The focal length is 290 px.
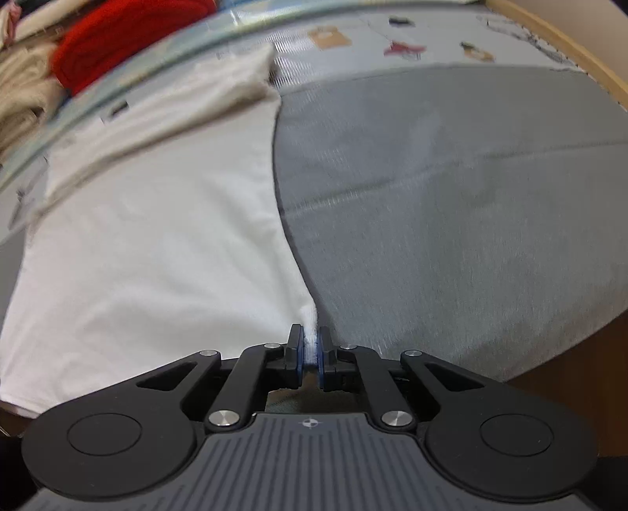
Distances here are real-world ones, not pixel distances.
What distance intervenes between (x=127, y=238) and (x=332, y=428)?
297mm

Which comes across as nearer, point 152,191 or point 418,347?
point 418,347

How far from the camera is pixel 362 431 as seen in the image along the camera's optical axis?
0.175 feet

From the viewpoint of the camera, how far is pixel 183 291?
0.23 metres

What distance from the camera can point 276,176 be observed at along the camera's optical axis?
0.27m

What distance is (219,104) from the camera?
319 mm

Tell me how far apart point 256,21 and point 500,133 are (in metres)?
0.60

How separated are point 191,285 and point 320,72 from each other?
33.1 centimetres

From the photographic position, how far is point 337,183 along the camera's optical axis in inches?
9.77

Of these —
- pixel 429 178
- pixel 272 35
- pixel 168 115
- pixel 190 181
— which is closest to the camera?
pixel 429 178

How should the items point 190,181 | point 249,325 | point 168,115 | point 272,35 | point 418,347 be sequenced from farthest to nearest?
point 272,35 > point 168,115 > point 190,181 > point 249,325 > point 418,347

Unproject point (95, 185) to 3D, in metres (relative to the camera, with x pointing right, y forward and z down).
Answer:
(-0.314, 0.337, -0.114)

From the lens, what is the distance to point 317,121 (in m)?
0.29

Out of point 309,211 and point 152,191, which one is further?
point 152,191

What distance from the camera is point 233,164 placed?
0.28 m

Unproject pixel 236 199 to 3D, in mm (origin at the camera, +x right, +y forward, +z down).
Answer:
(-67, 258, -59)

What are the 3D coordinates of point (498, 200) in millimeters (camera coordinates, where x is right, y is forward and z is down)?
(162, 211, -54)

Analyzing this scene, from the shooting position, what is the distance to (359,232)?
22.2 cm

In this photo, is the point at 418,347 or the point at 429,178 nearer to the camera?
the point at 418,347

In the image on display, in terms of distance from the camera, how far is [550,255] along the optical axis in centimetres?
17.9

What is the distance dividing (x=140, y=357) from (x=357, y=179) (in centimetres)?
23.9

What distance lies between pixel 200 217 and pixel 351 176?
0.468 feet
